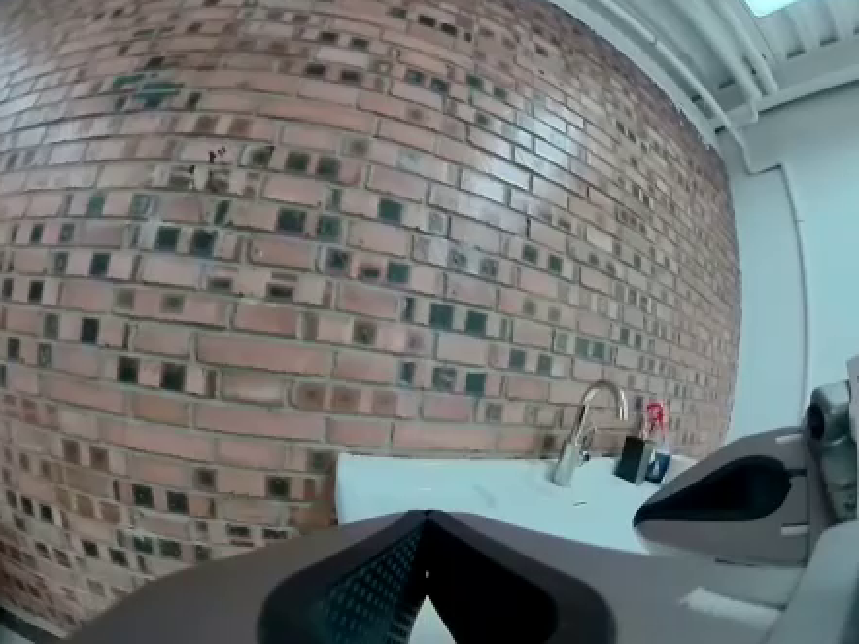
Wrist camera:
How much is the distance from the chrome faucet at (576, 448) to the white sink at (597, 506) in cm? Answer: Roughly 13.9 centimetres
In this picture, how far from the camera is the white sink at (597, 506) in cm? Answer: Roughly 54.6 centimetres
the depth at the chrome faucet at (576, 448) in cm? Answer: Roughly 60.8 centimetres
